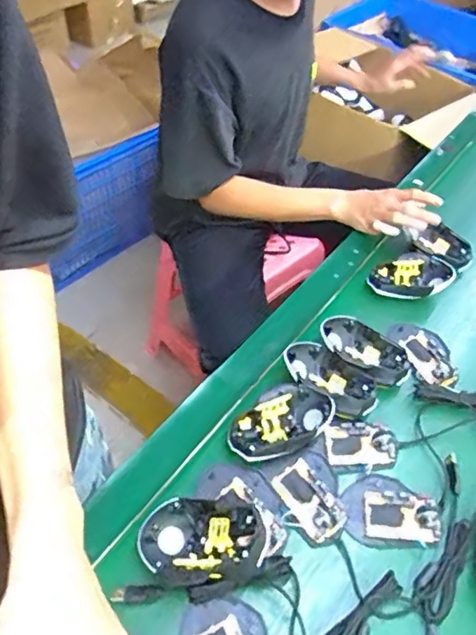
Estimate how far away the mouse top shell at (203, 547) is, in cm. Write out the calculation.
Endpoints: (137, 542), (268, 542)
True span: about 12.6 cm
Apparent span = 268 - 137 = 131 px
Focal length: about 540 px
Depth = focal length * true span / apparent span = 540 * 12.6 / 131 = 51.9 cm
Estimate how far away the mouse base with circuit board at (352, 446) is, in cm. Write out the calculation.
Endpoints: (316, 444), (397, 448)
True span: about 9.4 cm
Apparent span = sqrt((397 - 316)^2 + (448 - 444)^2) = 81 px
Depth = focal length * true span / apparent span = 540 * 9.4 / 81 = 62.7 cm
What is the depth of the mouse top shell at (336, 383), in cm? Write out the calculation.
Endpoints: (288, 346), (371, 411)
True span: about 12.8 cm
Apparent span = sqrt((371 - 288)^2 + (411 - 346)^2) = 105 px
Depth = focal length * true span / apparent span = 540 * 12.8 / 105 = 65.8 cm
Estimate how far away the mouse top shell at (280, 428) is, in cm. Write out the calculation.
Endpoints: (240, 458), (320, 391)
True span: about 12.1 cm
Apparent span = sqrt((320 - 240)^2 + (458 - 391)^2) = 104 px
Depth = focal length * true span / apparent span = 540 * 12.1 / 104 = 62.8 cm
